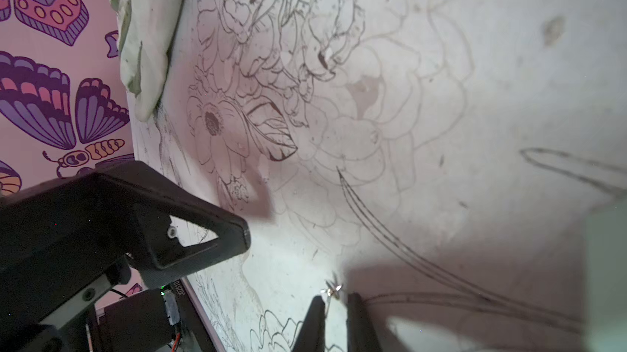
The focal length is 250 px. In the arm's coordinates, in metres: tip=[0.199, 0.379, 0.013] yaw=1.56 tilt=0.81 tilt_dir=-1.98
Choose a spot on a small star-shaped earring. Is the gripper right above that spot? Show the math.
Small star-shaped earring: pixel (334, 288)
Spot straight below the gripper: (349, 301)
Offset right in the image ~ -0.008 m
Offset up in the image ~ 0.001 m
Image right, in the arm's axes = (cos(yaw), sin(yaw)) = (cos(1.56), sin(1.56)) = (0.011, 1.000)
Image up, in the arm's axes = (-sin(yaw), cos(yaw)) = (-1.000, 0.011)
Move = offset right * image right + offset up * image up = -0.008 * (0.011, 1.000) + 0.001 * (-1.000, 0.011) = (-0.001, -0.008) m
Target = tip + move = (0.199, 0.379) + (-0.001, -0.008) = (0.198, 0.371) m
Distance to move = sqrt((-0.001)**2 + (-0.008)**2) = 0.008 m
Lined up (within 0.02 m)? 0.008 < 0.02, so yes
